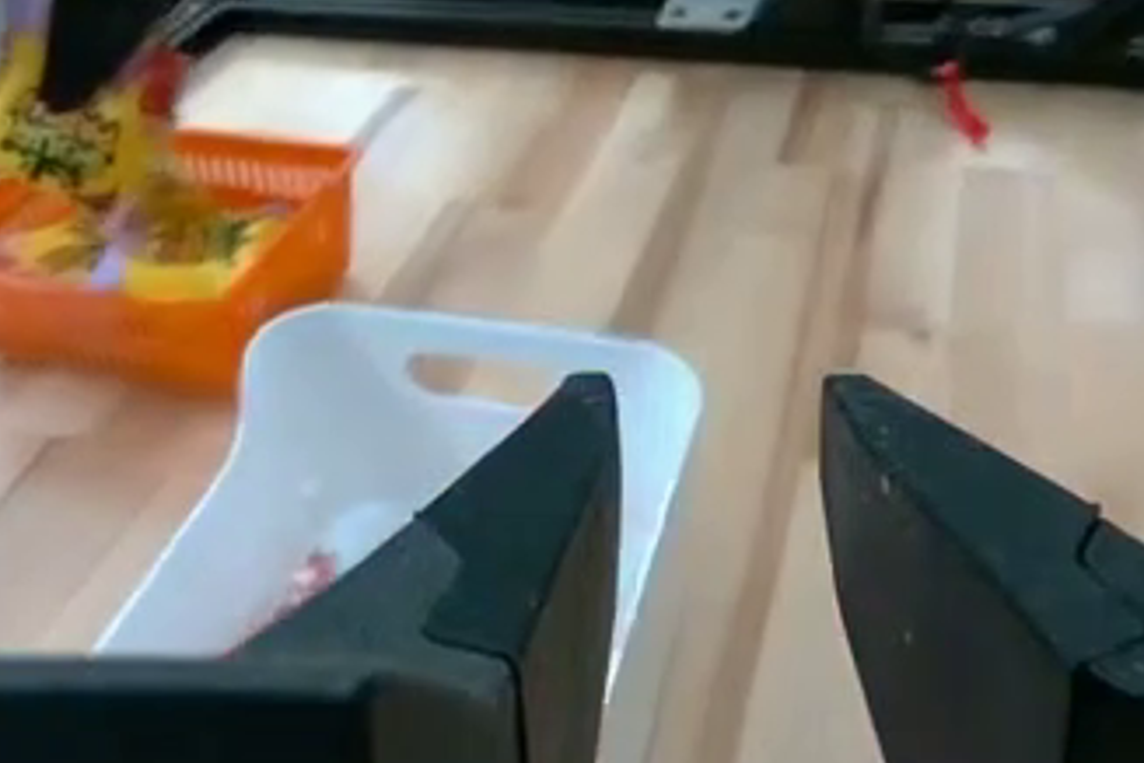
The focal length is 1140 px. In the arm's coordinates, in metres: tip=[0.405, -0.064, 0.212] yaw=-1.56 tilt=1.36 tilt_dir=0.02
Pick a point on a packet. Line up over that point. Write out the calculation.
Packet: at (61, 138)
Spot straight below the gripper: below the picture
Offset right in the picture ≈ -0.225 m
Offset up in the picture ≈ 0.292 m
Picture right, in the arm's axes = (cos(yaw), sin(yaw)) = (cos(-1.56), sin(-1.56)) = (0.011, -1.000)
Picture up, in the arm's axes = (-sin(yaw), cos(yaw)) = (1.000, 0.011)
Move = offset right × picture right + offset up × picture up = -0.225 × (0.011, -1.000) + 0.292 × (1.000, 0.011) = (0.290, 0.228) m
Target = tip + move = (0.405, -0.064) + (0.290, 0.228) = (0.695, 0.164) m
Distance to move = √(0.290² + 0.228²) = 0.369 m
Lined up to begin with (within 0.02 m)? 0.369 ≥ 0.02, so no
